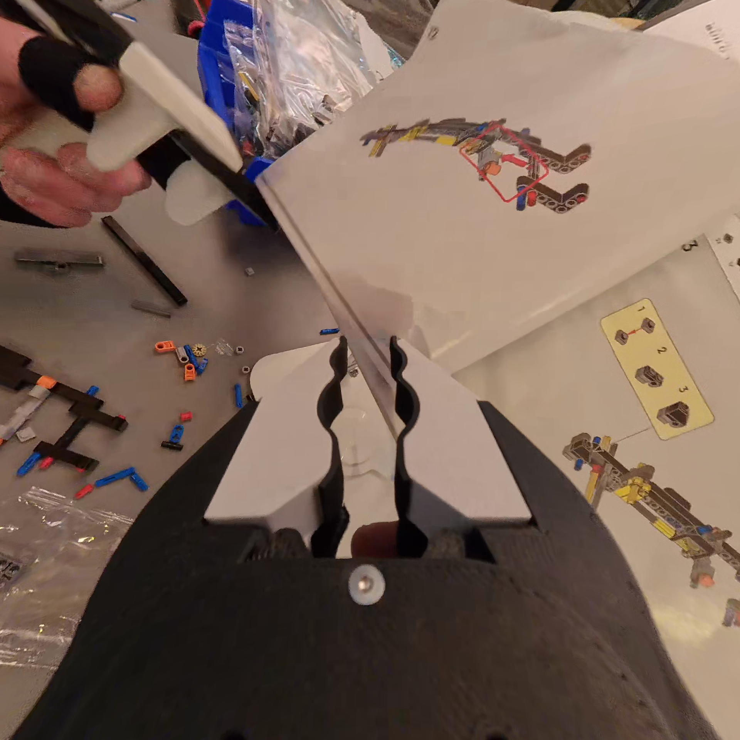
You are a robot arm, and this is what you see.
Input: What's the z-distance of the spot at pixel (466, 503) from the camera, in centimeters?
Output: 6.6 cm.
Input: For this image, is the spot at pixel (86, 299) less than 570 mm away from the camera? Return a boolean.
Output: True
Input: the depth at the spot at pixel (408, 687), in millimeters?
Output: 40 mm.
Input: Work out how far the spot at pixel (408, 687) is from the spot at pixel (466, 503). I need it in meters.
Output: 0.033 m.
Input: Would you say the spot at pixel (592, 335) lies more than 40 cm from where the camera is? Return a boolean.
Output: False
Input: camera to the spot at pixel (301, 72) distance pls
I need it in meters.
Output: 0.285 m.
